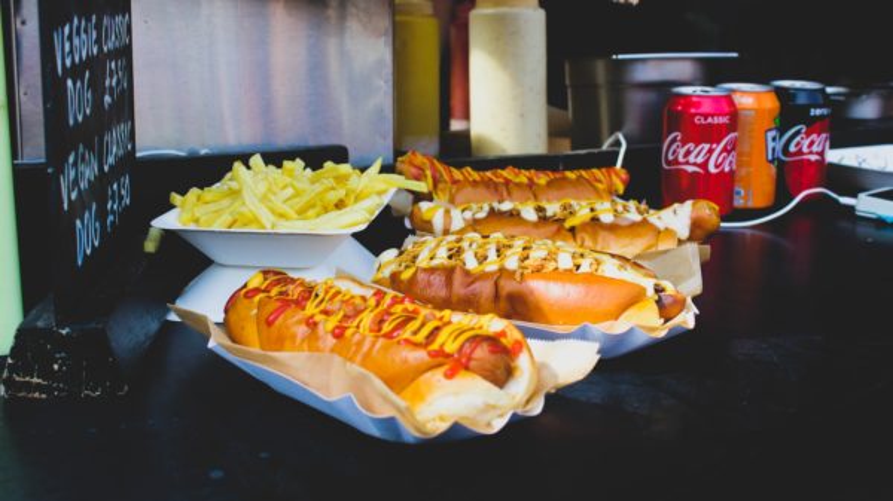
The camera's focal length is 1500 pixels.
Question: Of the hot dog bun at pixel (392, 342) and the red coca-cola can at pixel (700, 146), which lies nearer to the camera?
(A) the red coca-cola can
(B) the hot dog bun
Answer: B

Question: Compute the depth of the paper tray liner at pixel (374, 396) in camera coordinates.
(A) 119.4cm
(B) 247.3cm
(C) 83.0cm
(D) 171.8cm
Answer: C

Question: Quick check: width of the red coca-cola can at pixel (700, 146)?
(A) 6.3cm
(B) 1.4cm
(C) 0.6cm
(D) 2.9cm
Answer: A

